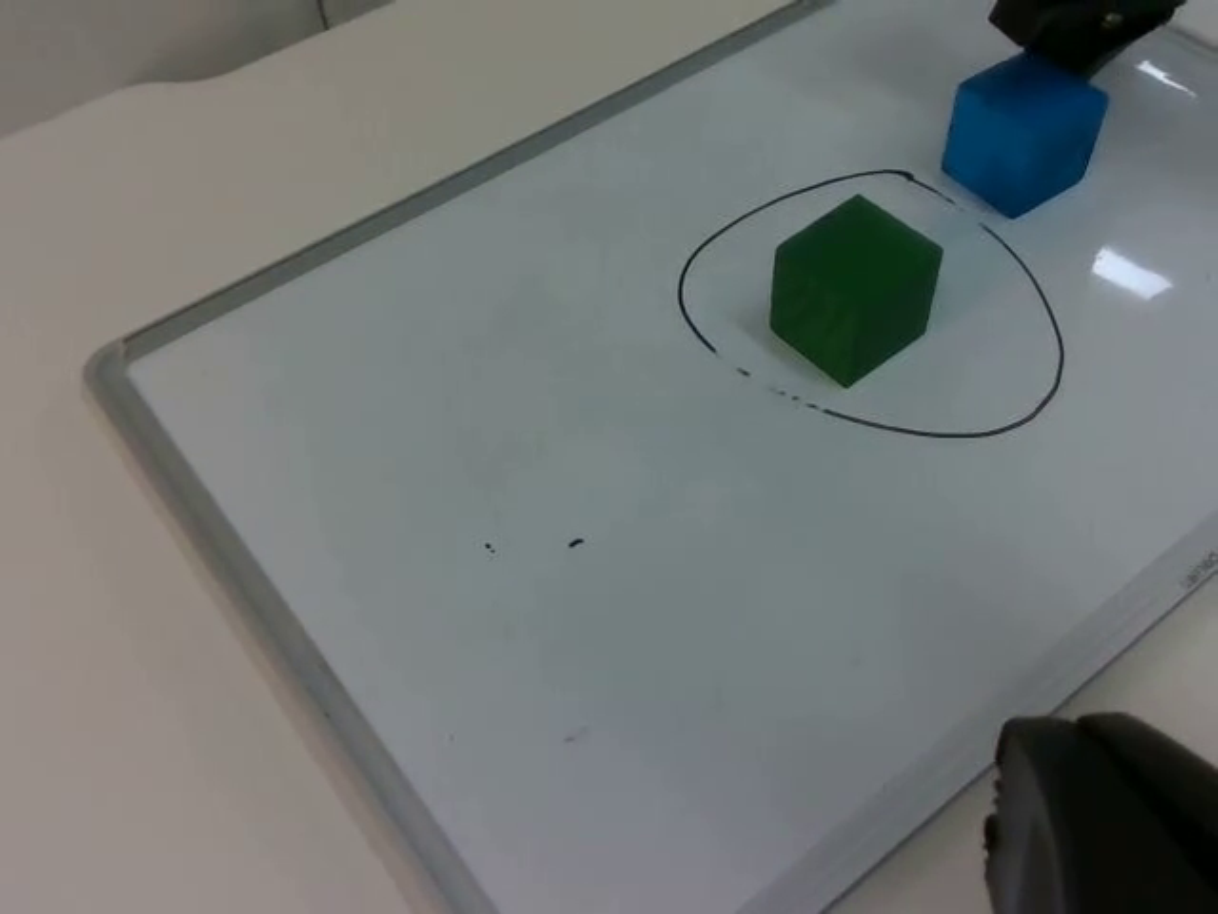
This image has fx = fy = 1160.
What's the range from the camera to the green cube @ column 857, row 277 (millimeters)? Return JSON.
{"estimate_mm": 473}
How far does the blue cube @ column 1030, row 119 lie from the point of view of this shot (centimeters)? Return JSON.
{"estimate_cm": 53.1}
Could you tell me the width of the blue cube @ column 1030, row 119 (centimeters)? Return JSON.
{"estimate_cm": 7.2}
